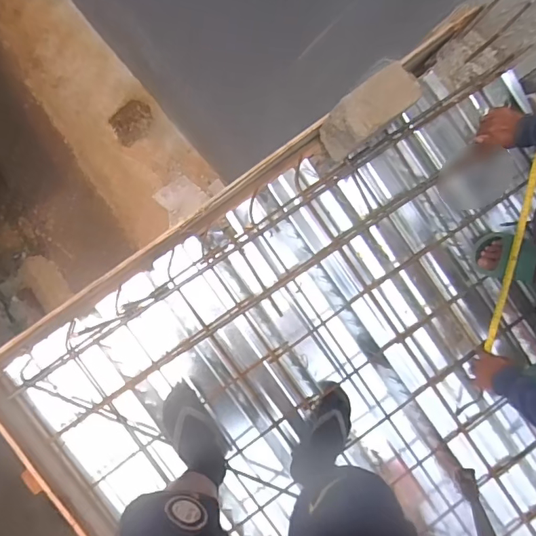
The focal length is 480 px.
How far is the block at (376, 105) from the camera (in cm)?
110.3
